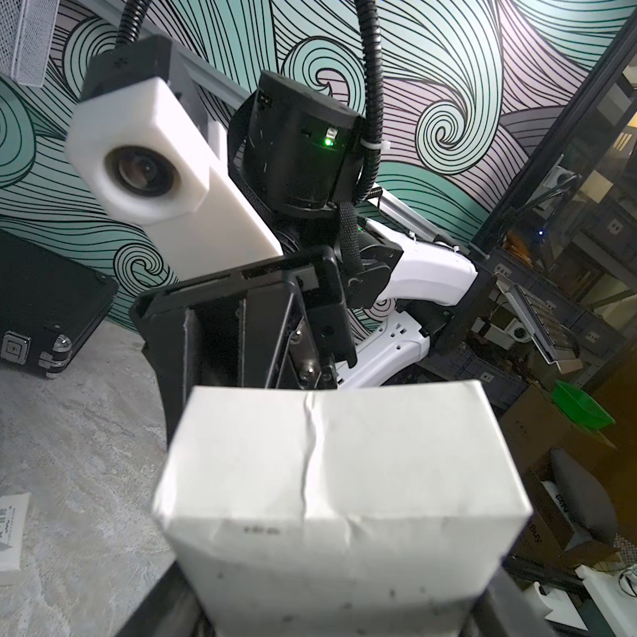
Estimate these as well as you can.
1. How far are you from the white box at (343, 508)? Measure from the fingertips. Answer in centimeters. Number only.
3.6
